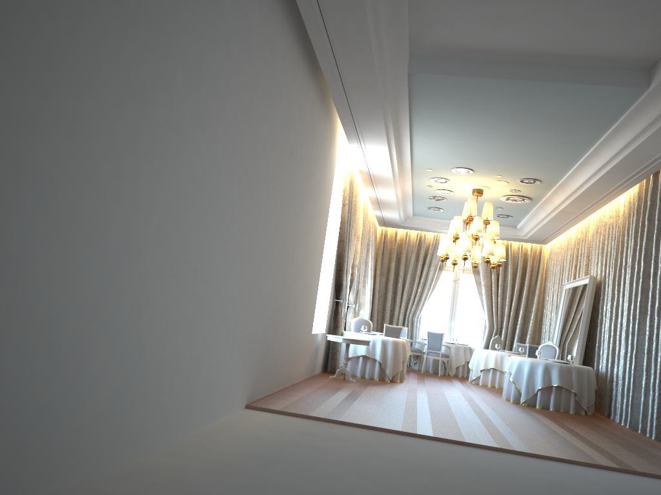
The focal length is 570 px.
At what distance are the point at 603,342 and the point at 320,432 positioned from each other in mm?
7665

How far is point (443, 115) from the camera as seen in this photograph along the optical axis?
28.3ft

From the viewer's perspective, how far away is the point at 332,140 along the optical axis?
9460 millimetres

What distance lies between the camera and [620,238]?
10910 mm

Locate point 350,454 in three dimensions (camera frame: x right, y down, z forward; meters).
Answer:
(0.17, 1.74, 4.81)

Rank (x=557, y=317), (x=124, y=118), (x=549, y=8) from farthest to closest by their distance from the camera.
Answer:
1. (x=557, y=317)
2. (x=549, y=8)
3. (x=124, y=118)

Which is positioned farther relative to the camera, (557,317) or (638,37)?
(557,317)

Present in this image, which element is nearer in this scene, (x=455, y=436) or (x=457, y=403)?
(x=455, y=436)

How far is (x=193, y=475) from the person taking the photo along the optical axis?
3.63 meters

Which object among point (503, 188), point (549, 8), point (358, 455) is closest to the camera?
point (358, 455)

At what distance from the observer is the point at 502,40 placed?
6.75 m

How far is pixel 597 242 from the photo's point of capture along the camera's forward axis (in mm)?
12008

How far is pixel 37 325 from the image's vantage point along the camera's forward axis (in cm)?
268

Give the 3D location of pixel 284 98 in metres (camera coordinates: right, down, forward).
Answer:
(-0.51, -1.65, 6.35)

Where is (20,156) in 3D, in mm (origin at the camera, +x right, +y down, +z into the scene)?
(-1321, -387, 2444)

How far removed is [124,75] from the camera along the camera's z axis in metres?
3.16

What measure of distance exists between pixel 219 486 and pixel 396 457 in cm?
195

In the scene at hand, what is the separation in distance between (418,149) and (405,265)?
7387 millimetres

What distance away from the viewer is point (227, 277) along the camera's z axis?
5.20 m

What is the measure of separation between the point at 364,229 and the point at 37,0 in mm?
11878

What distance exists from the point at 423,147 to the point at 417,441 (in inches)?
235

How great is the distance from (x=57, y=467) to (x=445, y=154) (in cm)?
881

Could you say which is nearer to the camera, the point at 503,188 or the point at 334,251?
the point at 334,251
